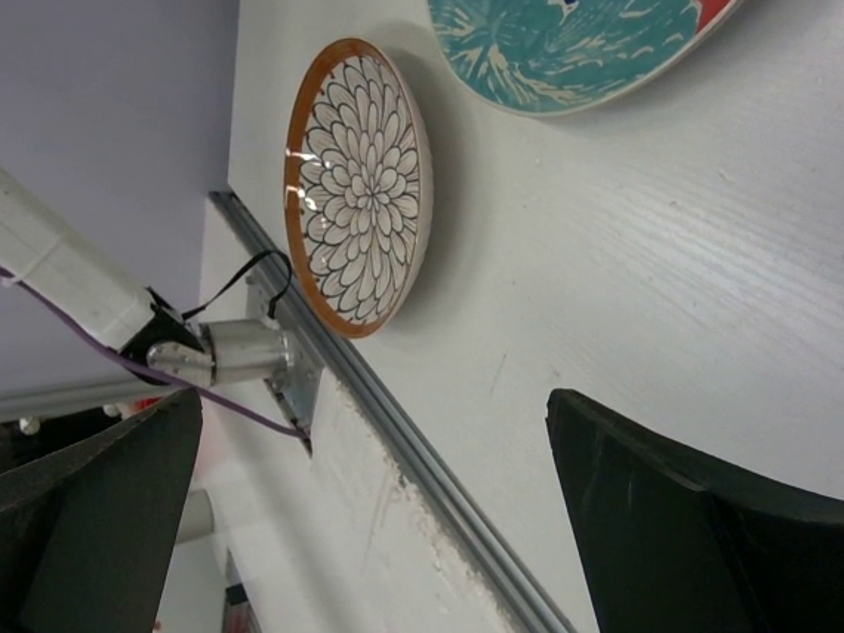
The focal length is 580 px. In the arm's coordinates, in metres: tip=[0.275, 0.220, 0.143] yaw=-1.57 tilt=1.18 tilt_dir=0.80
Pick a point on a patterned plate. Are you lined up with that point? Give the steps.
Patterned plate: at (357, 144)
Spot straight below the gripper: (712, 341)
Error right in the image ≈ -0.263 m
Error up in the image ≈ 0.106 m
Image right, in the arm's axes = (cos(yaw), sin(yaw)) = (cos(-1.57), sin(-1.57)) = (0.001, -1.000)
Image up, in the arm's axes = (-sin(yaw), cos(yaw)) = (1.000, 0.001)
Move = error right · image right + error up · image up = -0.263 · (0.001, -1.000) + 0.106 · (1.000, 0.001) = (0.106, 0.263) m
Target = tip + move = (0.275, 0.220) + (0.106, 0.263) = (0.381, 0.483) m
Length of the move = √(0.106² + 0.263²) = 0.284 m
Lined up (within 0.02 m)? 0.284 ≥ 0.02, so no
